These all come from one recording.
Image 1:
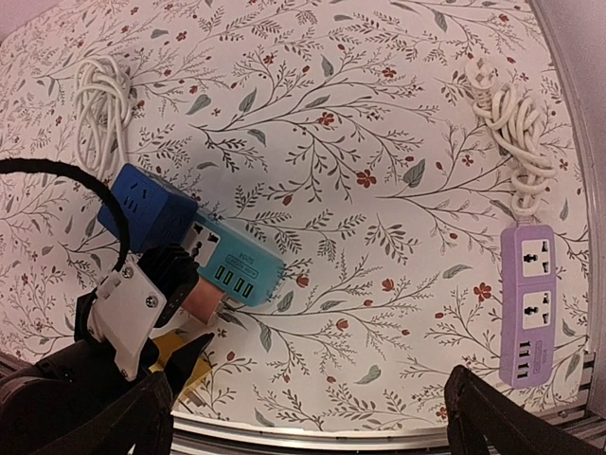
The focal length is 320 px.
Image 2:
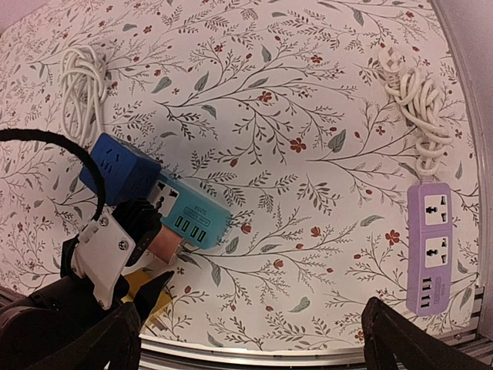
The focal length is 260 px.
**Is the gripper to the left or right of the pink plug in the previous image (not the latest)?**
Right

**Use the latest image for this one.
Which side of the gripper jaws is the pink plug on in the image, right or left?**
Left

